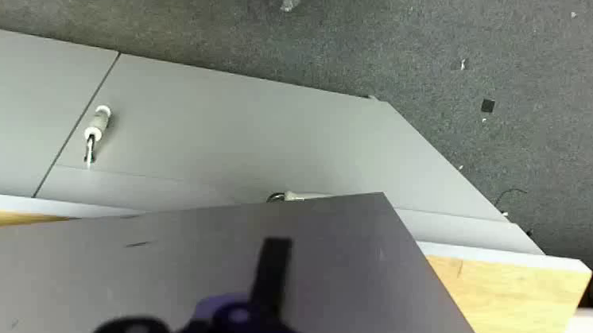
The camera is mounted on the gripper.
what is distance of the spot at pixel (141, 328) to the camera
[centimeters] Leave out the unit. 11.9
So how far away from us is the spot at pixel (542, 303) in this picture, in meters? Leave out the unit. 0.624
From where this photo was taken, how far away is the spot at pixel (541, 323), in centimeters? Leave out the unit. 63.4
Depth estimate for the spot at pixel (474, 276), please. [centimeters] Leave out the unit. 60.0
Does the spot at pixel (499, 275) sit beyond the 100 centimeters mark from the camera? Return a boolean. false
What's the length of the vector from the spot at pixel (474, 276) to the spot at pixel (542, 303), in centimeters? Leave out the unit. 9.6
